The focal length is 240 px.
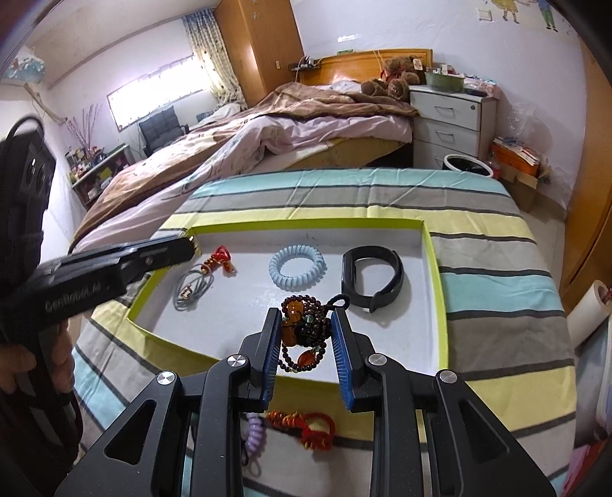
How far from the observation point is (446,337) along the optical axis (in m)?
0.119

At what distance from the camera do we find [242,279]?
23.6 centimetres

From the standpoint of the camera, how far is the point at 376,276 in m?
0.204

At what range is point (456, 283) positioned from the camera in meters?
0.179

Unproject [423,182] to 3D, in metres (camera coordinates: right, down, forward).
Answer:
(0.174, -0.108, 0.299)

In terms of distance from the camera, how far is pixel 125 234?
0.555m

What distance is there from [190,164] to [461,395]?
98.9cm

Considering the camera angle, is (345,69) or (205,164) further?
(345,69)

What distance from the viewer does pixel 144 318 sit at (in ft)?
0.676

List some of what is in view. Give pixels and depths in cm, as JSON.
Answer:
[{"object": "green-rimmed tray", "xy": [414, 274], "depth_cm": 19.7}, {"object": "striped cloth", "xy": [497, 298], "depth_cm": 15.3}]

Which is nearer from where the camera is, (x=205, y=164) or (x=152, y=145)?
(x=205, y=164)

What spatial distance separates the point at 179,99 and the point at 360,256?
2.982m

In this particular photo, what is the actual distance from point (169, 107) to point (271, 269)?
2839mm

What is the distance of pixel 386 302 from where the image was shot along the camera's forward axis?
0.574 ft

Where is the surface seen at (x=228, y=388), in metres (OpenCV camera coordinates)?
(-0.024, 0.042, 0.063)

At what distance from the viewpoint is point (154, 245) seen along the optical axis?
130 millimetres

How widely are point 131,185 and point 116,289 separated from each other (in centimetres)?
104.9

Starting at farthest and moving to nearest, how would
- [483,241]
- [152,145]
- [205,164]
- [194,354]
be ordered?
[152,145]
[205,164]
[483,241]
[194,354]
